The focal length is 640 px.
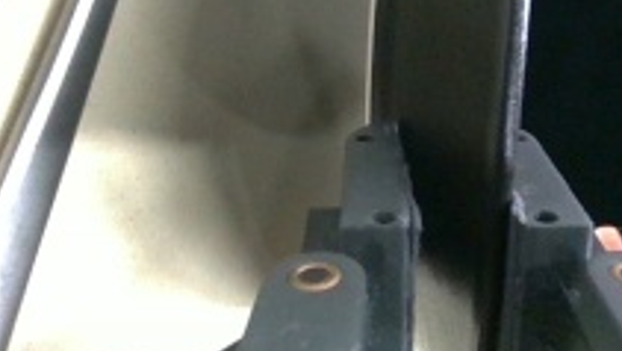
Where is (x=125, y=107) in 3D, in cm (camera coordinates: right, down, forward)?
(-3.3, -1.3, 12.0)

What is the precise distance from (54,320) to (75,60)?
0.141 feet

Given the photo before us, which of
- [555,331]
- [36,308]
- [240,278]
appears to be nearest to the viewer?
[555,331]

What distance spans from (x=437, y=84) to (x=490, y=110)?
0.061ft

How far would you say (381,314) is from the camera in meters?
0.082

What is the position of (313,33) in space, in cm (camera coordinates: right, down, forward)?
(0.1, -4.4, 19.7)

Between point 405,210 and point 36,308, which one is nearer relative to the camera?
point 405,210

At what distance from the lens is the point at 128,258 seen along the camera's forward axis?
5.03 inches

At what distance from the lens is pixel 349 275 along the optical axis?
0.072 metres

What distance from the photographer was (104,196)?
119mm

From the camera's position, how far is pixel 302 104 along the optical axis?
0.640 ft

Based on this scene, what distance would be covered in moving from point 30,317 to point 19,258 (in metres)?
0.012

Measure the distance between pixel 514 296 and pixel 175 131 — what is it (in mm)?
82

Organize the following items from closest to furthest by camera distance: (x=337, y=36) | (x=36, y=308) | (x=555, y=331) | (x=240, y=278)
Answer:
1. (x=555, y=331)
2. (x=36, y=308)
3. (x=240, y=278)
4. (x=337, y=36)

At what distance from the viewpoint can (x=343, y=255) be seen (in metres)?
0.081

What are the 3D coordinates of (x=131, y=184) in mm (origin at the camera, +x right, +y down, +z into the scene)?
(-33, 1, 126)

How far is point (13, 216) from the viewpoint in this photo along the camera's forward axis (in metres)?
0.098

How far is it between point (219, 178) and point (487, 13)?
0.297 ft

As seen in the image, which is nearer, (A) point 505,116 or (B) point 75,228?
(A) point 505,116

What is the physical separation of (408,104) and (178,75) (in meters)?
0.048

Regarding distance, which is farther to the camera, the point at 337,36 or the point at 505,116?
the point at 337,36

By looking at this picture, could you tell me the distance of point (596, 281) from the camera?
68mm

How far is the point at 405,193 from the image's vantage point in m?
0.090
